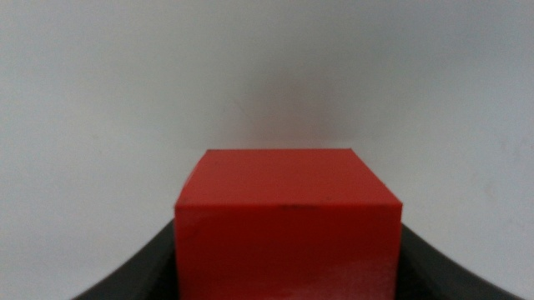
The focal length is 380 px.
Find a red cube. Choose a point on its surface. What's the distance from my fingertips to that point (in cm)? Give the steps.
Where the fingertips would meet: pixel (284, 253), depth ≈ 11.9 cm
Red cube: pixel (288, 219), depth ≈ 8.7 cm
Ahead = object depth - fingertip depth = 8.7 - 11.9 = -3.2 cm
Right of the fingertips ≈ -0.1 cm
Down from the fingertips ≈ -1.6 cm
Distance = √(ahead² + right² + down²) = √((-3.2)² + (-0.1)² + (-1.6)²) = 3.6 cm
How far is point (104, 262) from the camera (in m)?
0.149
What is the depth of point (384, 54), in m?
0.142
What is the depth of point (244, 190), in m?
0.096
